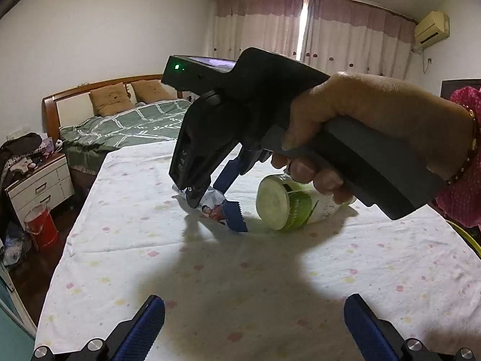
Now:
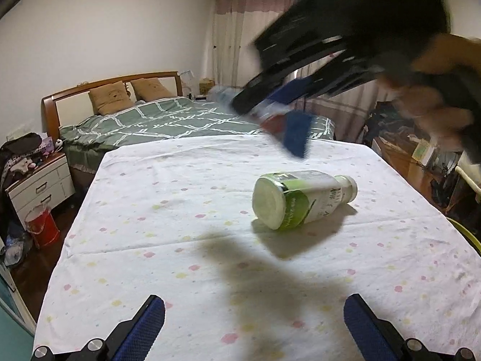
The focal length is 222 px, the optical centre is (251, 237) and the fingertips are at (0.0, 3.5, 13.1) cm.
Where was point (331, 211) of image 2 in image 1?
[332, 213]
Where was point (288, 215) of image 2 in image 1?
[292, 216]
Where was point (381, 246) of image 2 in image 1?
[381, 247]
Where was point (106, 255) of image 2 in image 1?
[108, 254]
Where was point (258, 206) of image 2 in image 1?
[262, 207]
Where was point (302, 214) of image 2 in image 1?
[306, 215]
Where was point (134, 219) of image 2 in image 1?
[137, 218]
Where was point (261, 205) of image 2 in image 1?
[264, 205]
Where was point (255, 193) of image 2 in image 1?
[259, 195]
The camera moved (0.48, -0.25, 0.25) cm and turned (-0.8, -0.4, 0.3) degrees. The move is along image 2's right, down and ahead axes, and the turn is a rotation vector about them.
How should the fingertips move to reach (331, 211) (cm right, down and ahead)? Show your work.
In image 1: (332, 213)
Lens distortion: small
Without the rotation = (332, 213) rotated by (0.8, 0.4, -0.3) degrees = (334, 209)
Disparity in x = 334 − 331 = 3 px, too small to triangulate
Depth ≈ 25.6 cm
Right of the camera ≈ 9.6 cm
Down from the camera ≈ -3.1 cm
From the fingertips = (right, down, depth) − fingertips = (9.6, -3.1, 25.6) − (0.0, 3.5, 13.1) = (9.6, -6.6, 12.5) cm
Would closing now pinch that exact spot? no
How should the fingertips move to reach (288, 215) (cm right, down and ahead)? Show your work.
In image 1: (292, 216)
Lens distortion: small
Without the rotation = (292, 216) rotated by (0.8, 0.4, -0.3) degrees = (294, 213)
Disparity in x = 294 − 288 = 6 px, too small to triangulate
Depth ≈ 20.8 cm
Right of the camera = (x − centre x) × depth ÷ focal length = (288 − 251) × 20.8 ÷ 222 = 3.5 cm
Down from the camera = (y − centre y) × depth ÷ focal length = (215 − 237) × 20.8 ÷ 222 = -2.1 cm
From the fingertips = (right, down, depth) − fingertips = (3.5, -2.1, 20.8) − (0.0, 3.5, 13.1) = (3.5, -5.6, 7.7) cm
Would closing now pinch that exact spot? no
